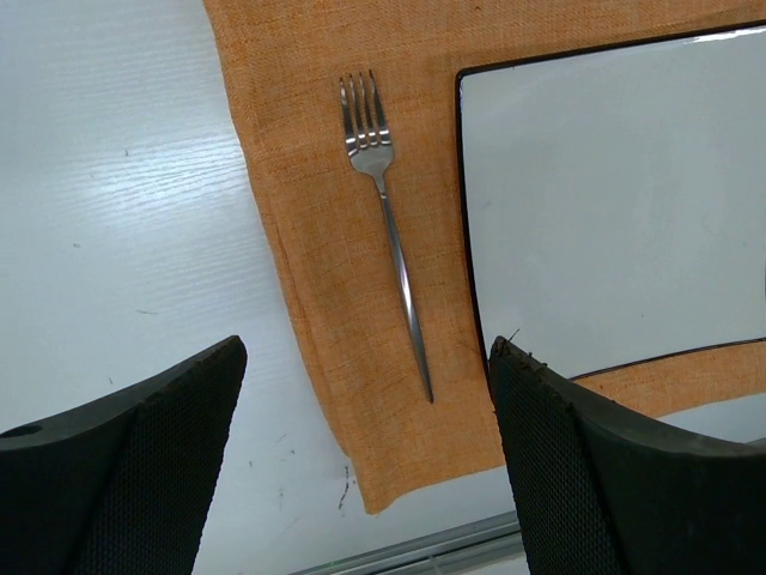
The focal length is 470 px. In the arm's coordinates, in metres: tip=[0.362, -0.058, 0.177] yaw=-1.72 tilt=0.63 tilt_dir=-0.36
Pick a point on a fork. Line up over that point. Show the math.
Fork: pixel (395, 252)
Spot straight below the gripper: (337, 256)
Offset right in the image ≈ 0.036 m
Offset up in the image ≈ 0.002 m
Image right, in the arm's axes = (cos(yaw), sin(yaw)) = (cos(-1.72), sin(-1.72)) = (-0.149, -0.989)
Image up, in the arm's axes = (-sin(yaw), cos(yaw)) = (0.989, -0.149)
Move = offset right × image right + offset up × image up = 0.036 × (-0.149, -0.989) + 0.002 × (0.989, -0.149) = (-0.003, -0.036) m
Target = tip + move = (0.362, -0.058) + (-0.003, -0.036) = (0.359, -0.094) m
Distance to move = √((-0.003)² + (-0.036)²) = 0.036 m
Lined up to begin with (within 0.02 m)? 0.036 ≥ 0.02, so no
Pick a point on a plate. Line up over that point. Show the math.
Plate: pixel (611, 204)
Spot straight below the gripper: (337, 256)
Offset right in the image ≈ 0.178 m
Offset up in the image ≈ 0.031 m
Image right, in the arm's axes = (cos(yaw), sin(yaw)) = (cos(-1.72), sin(-1.72)) = (-0.149, -0.989)
Image up, in the arm's axes = (-sin(yaw), cos(yaw)) = (0.989, -0.149)
Move = offset right × image right + offset up × image up = 0.178 × (-0.149, -0.989) + 0.031 × (0.989, -0.149) = (0.004, -0.181) m
Target = tip + move = (0.362, -0.058) + (0.004, -0.181) = (0.366, -0.239) m
Distance to move = √(0.004² + (-0.181)²) = 0.181 m
Lined up to begin with (within 0.02 m)? 0.181 ≥ 0.02, so no
